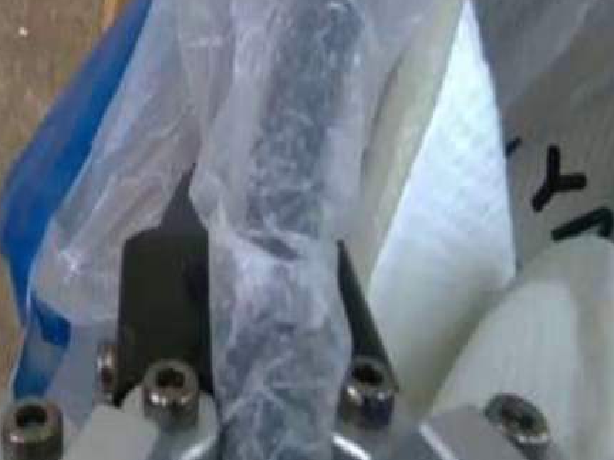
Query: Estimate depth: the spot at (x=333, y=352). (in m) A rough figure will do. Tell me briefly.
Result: From the lens, the spot at (x=333, y=352) is about 0.10 m away.
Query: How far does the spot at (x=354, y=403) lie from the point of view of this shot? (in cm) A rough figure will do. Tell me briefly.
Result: The distance from the camera to the spot at (x=354, y=403) is 10 cm.
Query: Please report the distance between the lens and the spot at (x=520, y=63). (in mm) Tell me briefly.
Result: In camera coordinates, the spot at (x=520, y=63) has a depth of 226 mm.
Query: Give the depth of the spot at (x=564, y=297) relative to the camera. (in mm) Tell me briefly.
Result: The estimated depth of the spot at (x=564, y=297) from the camera is 152 mm.
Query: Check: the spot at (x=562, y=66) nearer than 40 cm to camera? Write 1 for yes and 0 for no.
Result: 1
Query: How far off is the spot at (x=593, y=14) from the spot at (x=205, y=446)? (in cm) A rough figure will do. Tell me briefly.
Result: The spot at (x=205, y=446) and the spot at (x=593, y=14) sit about 17 cm from each other.
